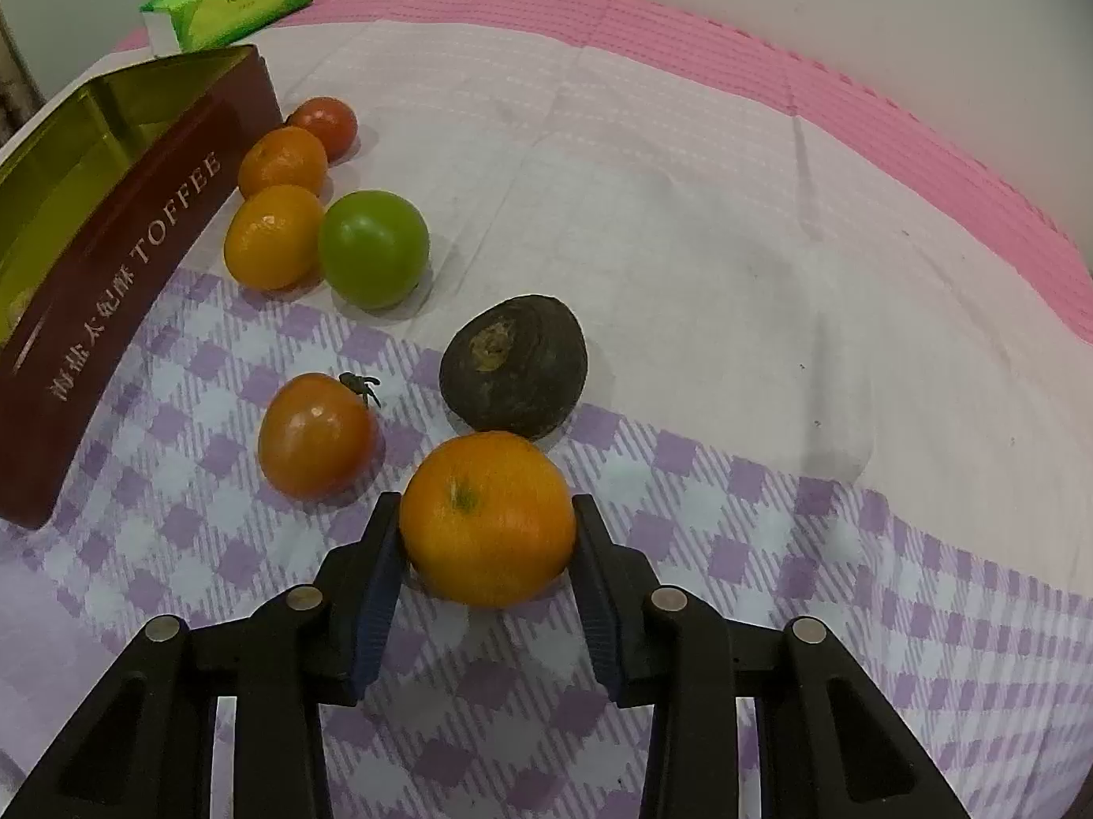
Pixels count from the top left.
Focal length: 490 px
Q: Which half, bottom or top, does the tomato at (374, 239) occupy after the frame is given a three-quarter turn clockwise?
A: bottom
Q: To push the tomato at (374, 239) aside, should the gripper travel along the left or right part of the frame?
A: left
